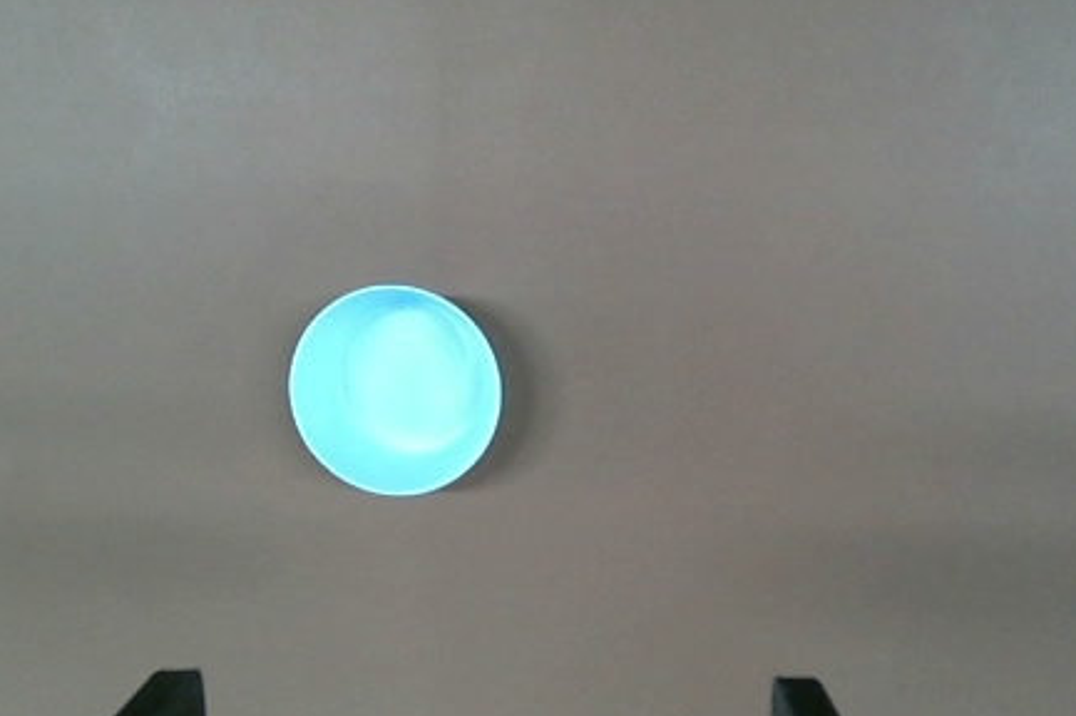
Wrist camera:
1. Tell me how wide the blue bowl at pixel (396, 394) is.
It measures about 0.119 m.
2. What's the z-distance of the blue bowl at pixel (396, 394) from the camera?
Somewhere near 0.573 m.
